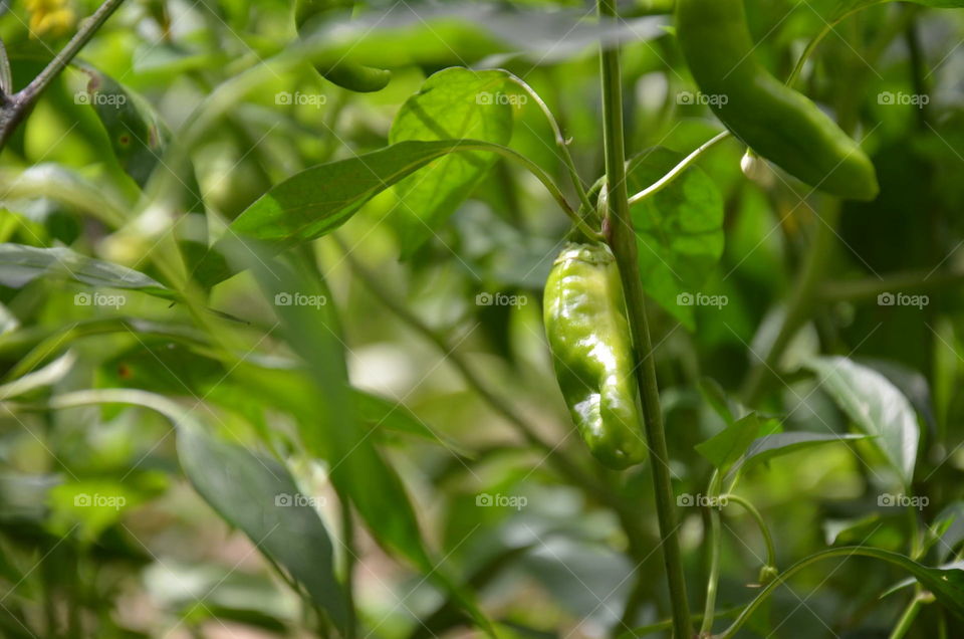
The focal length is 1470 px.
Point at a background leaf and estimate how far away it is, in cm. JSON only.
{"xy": [449, 120], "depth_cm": 48.8}
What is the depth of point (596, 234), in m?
0.443
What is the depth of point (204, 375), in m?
0.559
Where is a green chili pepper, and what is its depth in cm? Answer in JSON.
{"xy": [593, 352], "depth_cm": 43.0}
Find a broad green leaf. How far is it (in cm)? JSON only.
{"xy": [321, 200], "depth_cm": 45.0}
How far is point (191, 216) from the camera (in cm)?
49.7
